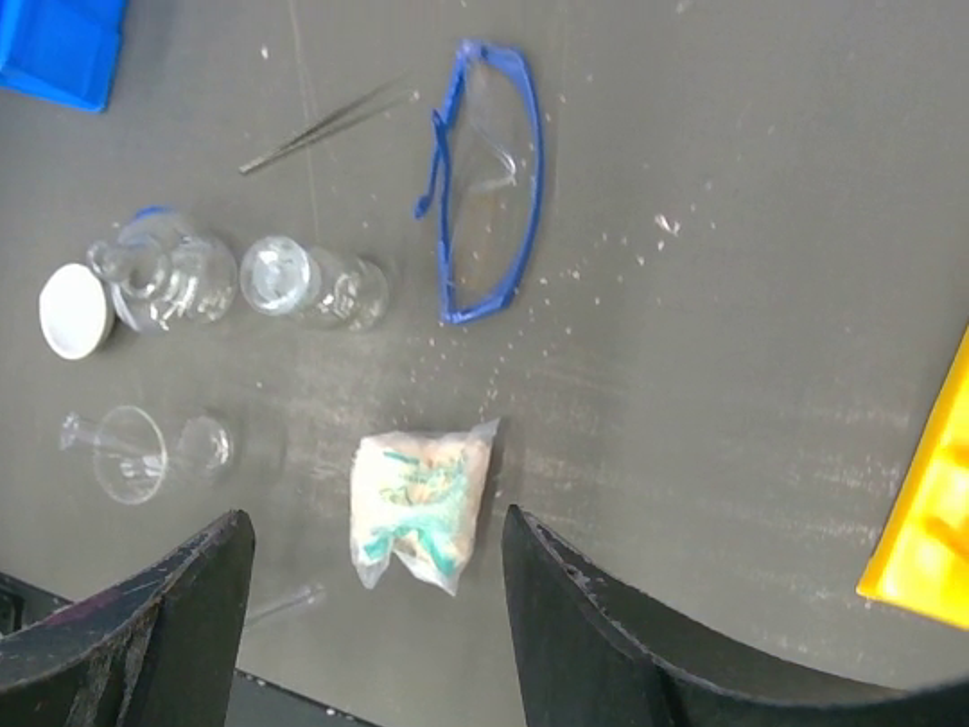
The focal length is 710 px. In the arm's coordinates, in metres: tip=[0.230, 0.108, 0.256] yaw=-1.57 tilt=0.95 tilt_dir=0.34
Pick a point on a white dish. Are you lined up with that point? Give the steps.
White dish: pixel (78, 315)
Going straight down, the gripper lands at: (576, 470)
Error right in the image ≈ -0.344 m
Error up in the image ≈ 0.100 m
Image right, in the arm's axes = (cos(yaw), sin(yaw)) = (cos(-1.57), sin(-1.57)) = (0.001, -1.000)
Image up, in the arm's axes = (-sin(yaw), cos(yaw)) = (1.000, 0.001)
Move = error right × image right + error up × image up = -0.344 × (0.001, -1.000) + 0.100 × (1.000, 0.001) = (0.100, 0.344) m
Goal = tip + move = (0.230, 0.108) + (0.100, 0.344) = (0.330, 0.452) m
Distance to move = √(0.100² + 0.344²) = 0.358 m
Lined up (within 0.02 m)? 0.358 ≥ 0.02, so no
